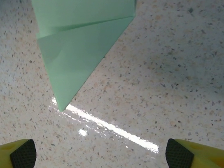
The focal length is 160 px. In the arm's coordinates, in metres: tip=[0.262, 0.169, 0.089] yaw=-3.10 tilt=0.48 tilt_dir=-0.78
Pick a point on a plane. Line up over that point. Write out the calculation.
Plane: pixel (77, 41)
Going straight down, the gripper lands at: (126, 111)
Gap right in the picture ≈ -0.053 m
Gap up in the picture ≈ 0.075 m
Picture right, in the arm's axes = (cos(yaw), sin(yaw)) = (cos(-3.10), sin(-3.10)) = (-0.999, -0.042)
Picture up, in the arm's axes = (-sin(yaw), cos(yaw)) = (0.042, -0.999)
Move = gap right × picture right + gap up × picture up = -0.053 × (-0.999, -0.042) + 0.075 × (0.042, -0.999) = (0.056, -0.073) m
Target = tip + move = (0.262, 0.169) + (0.056, -0.073) = (0.318, 0.096) m
Distance to move = √(0.056² + (-0.073)²) = 0.092 m
Lined up before the move (within 0.02 m)? 0.092 ≥ 0.02, so no
